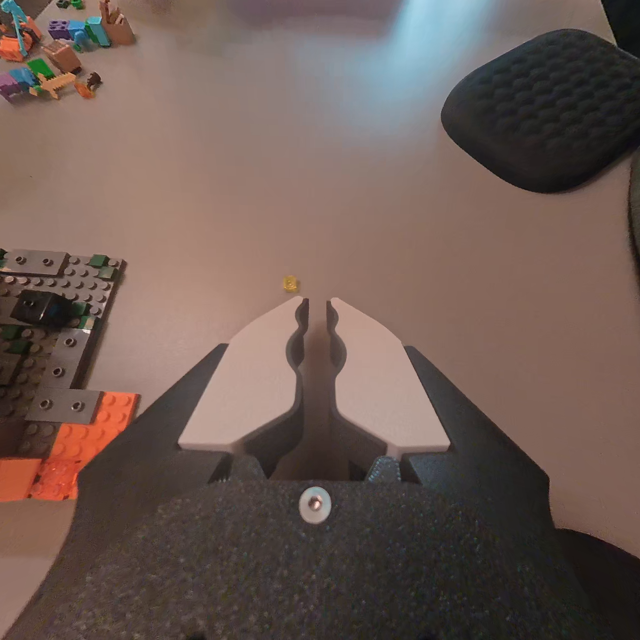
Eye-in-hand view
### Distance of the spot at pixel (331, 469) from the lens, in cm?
13.5 cm

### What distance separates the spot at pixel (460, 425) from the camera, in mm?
68 mm

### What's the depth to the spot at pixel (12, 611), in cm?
11.3 cm

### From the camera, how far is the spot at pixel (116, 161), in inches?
7.9 in

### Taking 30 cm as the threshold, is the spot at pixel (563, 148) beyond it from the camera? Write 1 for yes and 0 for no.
0

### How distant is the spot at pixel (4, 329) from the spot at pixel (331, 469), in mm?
195 mm

